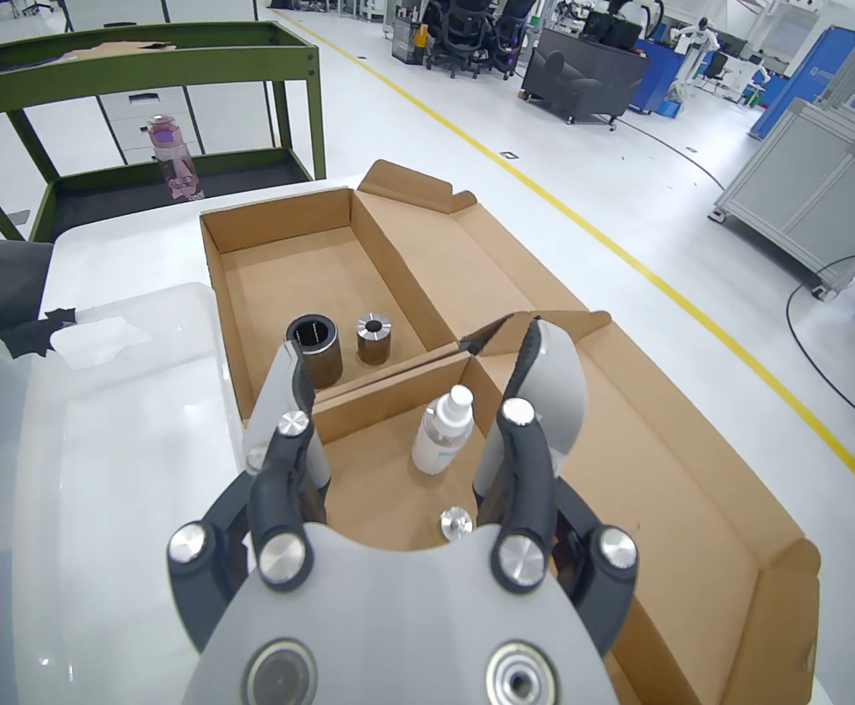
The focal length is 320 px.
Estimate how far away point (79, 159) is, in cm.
168.1
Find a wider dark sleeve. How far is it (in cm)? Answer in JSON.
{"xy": [314, 348], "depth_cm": 30.3}
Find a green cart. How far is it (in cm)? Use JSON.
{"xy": [167, 40], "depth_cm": 66.7}
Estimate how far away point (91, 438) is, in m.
0.297
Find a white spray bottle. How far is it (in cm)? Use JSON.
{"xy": [441, 432], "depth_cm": 23.4}
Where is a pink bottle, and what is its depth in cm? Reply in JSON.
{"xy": [169, 157], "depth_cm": 71.2}
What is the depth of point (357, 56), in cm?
341.3
